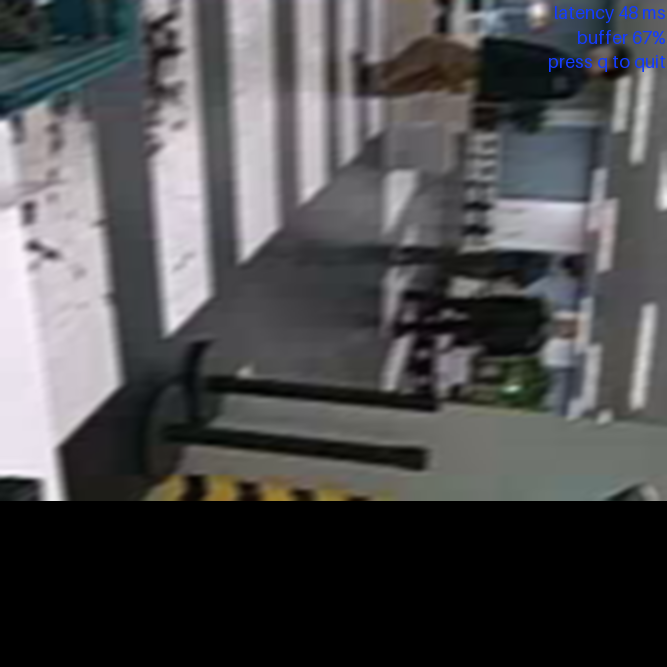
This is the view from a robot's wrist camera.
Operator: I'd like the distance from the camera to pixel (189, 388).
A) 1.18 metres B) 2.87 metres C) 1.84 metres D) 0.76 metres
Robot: B
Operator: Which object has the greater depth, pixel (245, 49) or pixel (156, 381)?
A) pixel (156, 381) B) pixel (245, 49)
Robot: B
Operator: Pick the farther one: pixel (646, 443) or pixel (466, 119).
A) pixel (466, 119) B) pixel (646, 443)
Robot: A
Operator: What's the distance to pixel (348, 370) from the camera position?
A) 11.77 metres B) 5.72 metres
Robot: B
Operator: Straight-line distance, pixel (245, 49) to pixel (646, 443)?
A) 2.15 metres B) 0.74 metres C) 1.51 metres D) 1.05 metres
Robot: A
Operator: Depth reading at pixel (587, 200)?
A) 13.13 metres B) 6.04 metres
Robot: A
